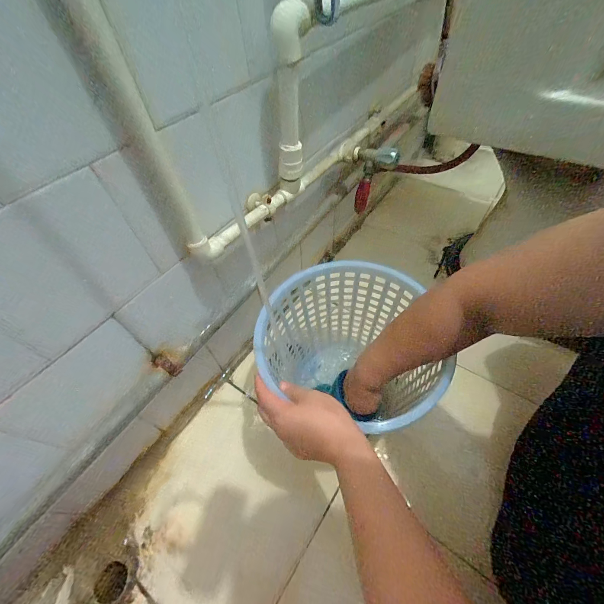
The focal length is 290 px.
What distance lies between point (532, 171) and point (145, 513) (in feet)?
2.65

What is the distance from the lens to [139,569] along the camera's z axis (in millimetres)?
443

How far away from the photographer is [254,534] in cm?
47.5

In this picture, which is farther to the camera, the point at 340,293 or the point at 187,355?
the point at 340,293

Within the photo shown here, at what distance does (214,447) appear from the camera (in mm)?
546

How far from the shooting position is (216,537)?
46.8 cm

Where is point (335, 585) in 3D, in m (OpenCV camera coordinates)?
(0.052, 0.433, 0.444)

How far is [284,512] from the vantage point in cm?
49.0

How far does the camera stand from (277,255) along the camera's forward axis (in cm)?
52.9

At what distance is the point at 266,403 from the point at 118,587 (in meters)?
0.39

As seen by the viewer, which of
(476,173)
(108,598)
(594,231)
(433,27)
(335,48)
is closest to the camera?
(594,231)

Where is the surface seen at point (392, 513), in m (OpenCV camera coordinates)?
(0.077, 0.179, 0.246)

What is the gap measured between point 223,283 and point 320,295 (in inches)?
6.66

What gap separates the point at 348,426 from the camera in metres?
0.30

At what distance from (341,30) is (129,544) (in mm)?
864

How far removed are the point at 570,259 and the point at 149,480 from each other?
0.67 metres

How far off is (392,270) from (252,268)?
23.4 cm

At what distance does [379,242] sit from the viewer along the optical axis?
896 millimetres

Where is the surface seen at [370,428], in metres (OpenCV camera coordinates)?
(0.079, 0.145, 0.332)

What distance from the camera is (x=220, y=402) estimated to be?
1.939ft

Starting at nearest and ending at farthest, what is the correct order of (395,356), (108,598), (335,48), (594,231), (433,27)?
1. (594,231)
2. (395,356)
3. (108,598)
4. (335,48)
5. (433,27)

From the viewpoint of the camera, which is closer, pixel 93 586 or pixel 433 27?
pixel 93 586

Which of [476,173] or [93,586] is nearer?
[93,586]
